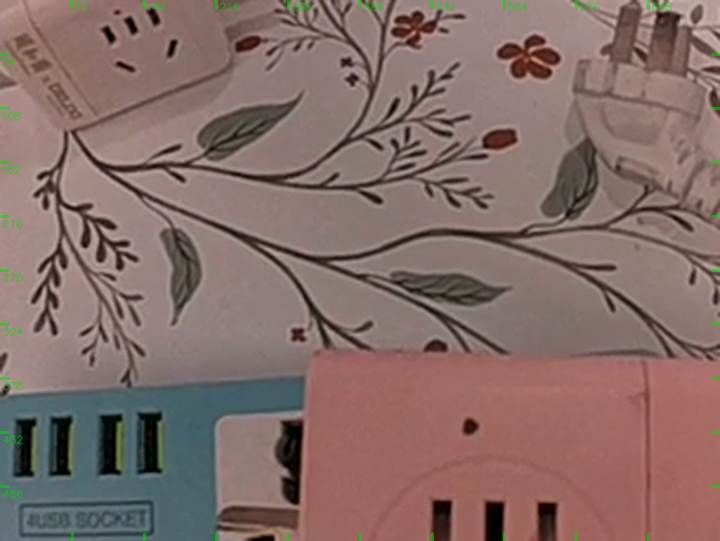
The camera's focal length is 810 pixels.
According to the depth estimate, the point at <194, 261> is 21.3cm from the camera.
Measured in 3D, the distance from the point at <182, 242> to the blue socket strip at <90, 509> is 8.0cm.
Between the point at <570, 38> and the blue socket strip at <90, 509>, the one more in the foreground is the blue socket strip at <90, 509>.
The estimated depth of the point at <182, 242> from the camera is 21.5cm.
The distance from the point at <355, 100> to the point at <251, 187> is 3.8cm.
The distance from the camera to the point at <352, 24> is 23.6cm.
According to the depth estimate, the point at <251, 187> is 21.9cm from the camera.
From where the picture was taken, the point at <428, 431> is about 9.7cm away.
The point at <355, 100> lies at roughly 22.5cm from the camera.
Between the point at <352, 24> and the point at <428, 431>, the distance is 16.8cm.
